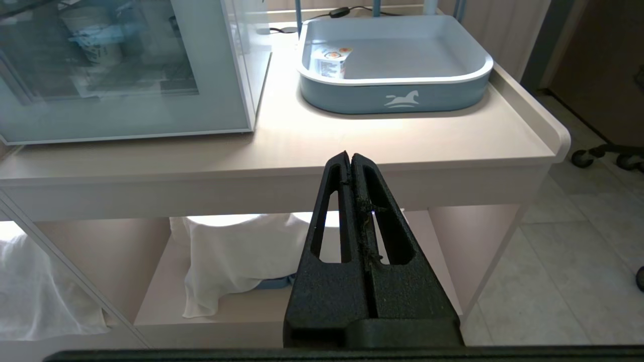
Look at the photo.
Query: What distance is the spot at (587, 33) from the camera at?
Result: 76.2 in from the camera.
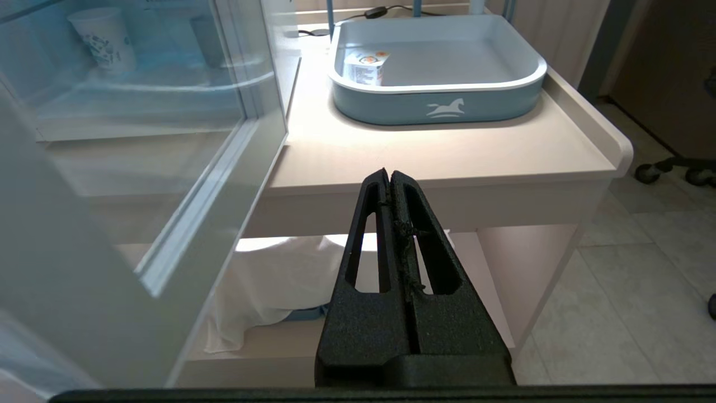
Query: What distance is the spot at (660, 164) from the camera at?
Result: 65.5 in from the camera.
